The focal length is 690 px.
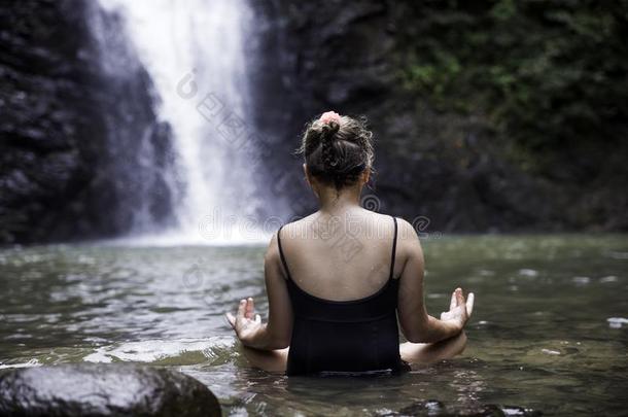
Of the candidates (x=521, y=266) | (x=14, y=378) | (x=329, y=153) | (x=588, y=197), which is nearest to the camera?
(x=14, y=378)

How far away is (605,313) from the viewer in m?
4.86

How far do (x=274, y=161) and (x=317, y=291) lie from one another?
16.0 metres

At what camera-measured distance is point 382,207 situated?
18.0 meters

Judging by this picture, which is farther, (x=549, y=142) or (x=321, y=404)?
(x=549, y=142)

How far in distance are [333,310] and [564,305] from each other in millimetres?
3020

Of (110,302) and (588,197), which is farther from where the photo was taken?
(588,197)

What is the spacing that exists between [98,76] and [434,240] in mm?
9673

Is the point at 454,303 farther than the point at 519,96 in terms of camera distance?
No

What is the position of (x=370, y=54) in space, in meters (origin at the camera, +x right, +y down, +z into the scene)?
(1.52, -4.19, 18.69)

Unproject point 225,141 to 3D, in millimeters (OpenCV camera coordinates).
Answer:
(-2386, -1814, 18656)

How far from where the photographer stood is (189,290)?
658 centimetres

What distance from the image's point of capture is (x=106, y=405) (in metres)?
2.16

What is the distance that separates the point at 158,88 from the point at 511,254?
36.8ft

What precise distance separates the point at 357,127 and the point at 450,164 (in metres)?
15.5

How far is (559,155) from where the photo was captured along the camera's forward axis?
58.9 ft

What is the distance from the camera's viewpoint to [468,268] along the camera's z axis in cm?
833

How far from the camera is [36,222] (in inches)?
627

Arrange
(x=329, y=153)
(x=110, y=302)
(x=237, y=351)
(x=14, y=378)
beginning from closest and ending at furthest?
(x=14, y=378) → (x=329, y=153) → (x=237, y=351) → (x=110, y=302)

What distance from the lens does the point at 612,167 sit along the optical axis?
1766 cm

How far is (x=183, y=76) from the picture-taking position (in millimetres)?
18516

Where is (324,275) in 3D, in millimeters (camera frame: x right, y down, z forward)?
(46, 286, 2941)

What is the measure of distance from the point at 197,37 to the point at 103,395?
17836 millimetres
